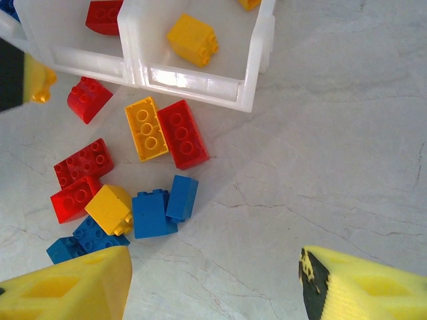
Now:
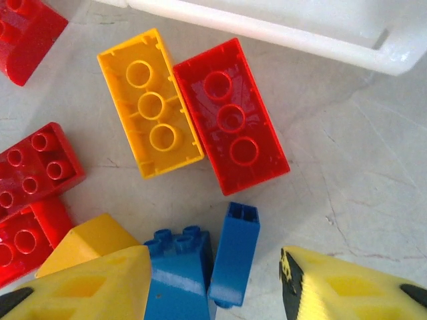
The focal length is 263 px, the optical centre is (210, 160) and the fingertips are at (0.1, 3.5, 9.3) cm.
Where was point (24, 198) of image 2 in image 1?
[83, 173]
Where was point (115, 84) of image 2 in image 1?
[131, 120]
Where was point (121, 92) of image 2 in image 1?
[133, 123]
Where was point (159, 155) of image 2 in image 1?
[148, 151]
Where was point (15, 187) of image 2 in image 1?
[80, 168]
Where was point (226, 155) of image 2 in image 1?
[178, 149]
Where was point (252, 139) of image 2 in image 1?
[190, 142]
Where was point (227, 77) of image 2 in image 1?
[180, 115]
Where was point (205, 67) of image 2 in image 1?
[170, 112]
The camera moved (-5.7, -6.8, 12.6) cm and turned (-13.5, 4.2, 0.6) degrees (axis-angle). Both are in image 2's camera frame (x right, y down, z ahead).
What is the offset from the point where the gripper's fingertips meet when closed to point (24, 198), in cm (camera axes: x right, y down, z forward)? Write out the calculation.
In image 1: (83, 173)
Lens distortion: small
Corrected for the turn = (83, 173) rotated by (13.5, -4.2, -0.6) degrees = (56, 111)
Shift in y = 111 - 198 = -87 px
Pixels from centre = 111 - 160 = -49 px
Depth = (focal length * move down - pixels from centre * move ahead) / shift = (263 * (-6.8) - (-49) * 12.6) / (-87) = (-1788.4 - (-617.4)) / (-87) = -1171 / (-87) = 13.5 cm
Right of the camera = (x - centre x) * depth / focal length = (24 - 210) * 13.5 / 263 = -9.5 cm
Down from the camera = (y - centre y) * depth / focal length = (198 - 160) * 13.5 / 263 = 2.0 cm
From the fingertips = (right, down, depth) - fingertips = (-9.5, 2.0, 13.5) - (0.1, 3.5, 9.3) = (-9.6, -1.5, 4.2) cm
Would the fingertips close on that exact spot? no
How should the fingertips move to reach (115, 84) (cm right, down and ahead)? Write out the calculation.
In image 1: (131, 120)
Lens distortion: small
Corrected for the turn = (131, 120) rotated by (13.5, -4.2, -0.6) degrees = (102, 52)
Shift in y = 52 - 84 = -32 px
Pixels from centre = 52 - 160 = -108 px
Depth = (focal length * move down - pixels from centre * move ahead) / shift = (263 * (-6.8) - (-108) * 12.6) / (-32) = (-1788.4 - (-1360.8)) / (-32) = -427.6 / (-32) = 13.4 cm
Right of the camera = (x - centre x) * depth / focal length = (115 - 210) * 13.4 / 263 = -4.8 cm
Down from the camera = (y - centre y) * depth / focal length = (84 - 160) * 13.4 / 263 = -3.9 cm
From the fingertips = (right, down, depth) - fingertips = (-4.8, -3.9, 13.4) - (0.1, 3.5, 9.3) = (-4.9, -7.4, 4.1) cm
Would the fingertips close on that exact spot? no
